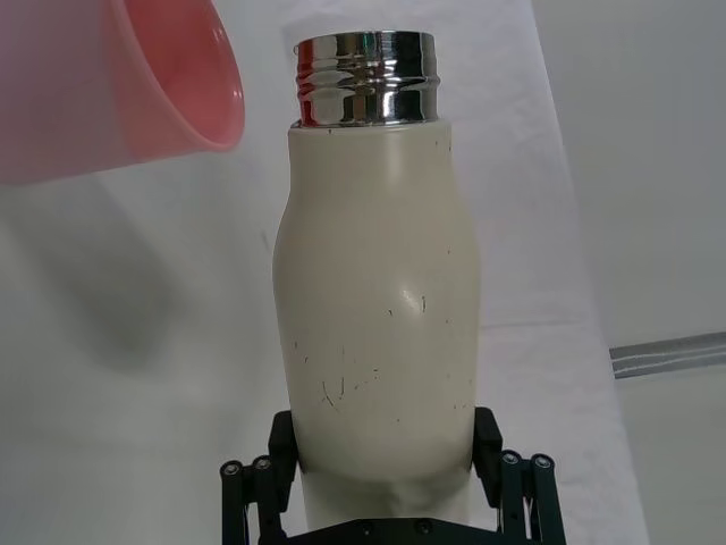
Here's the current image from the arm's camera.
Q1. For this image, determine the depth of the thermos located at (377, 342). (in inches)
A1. about 4.8 inches

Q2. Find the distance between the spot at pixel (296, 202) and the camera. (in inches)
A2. about 4.8 inches

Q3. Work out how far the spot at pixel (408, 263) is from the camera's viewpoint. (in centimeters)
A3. about 11.6 centimeters

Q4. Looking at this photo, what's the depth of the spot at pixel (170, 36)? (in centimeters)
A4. about 17.1 centimeters

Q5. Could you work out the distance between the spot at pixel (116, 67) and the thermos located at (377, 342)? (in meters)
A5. about 0.105 meters

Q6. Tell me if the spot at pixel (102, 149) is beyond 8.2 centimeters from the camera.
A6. yep

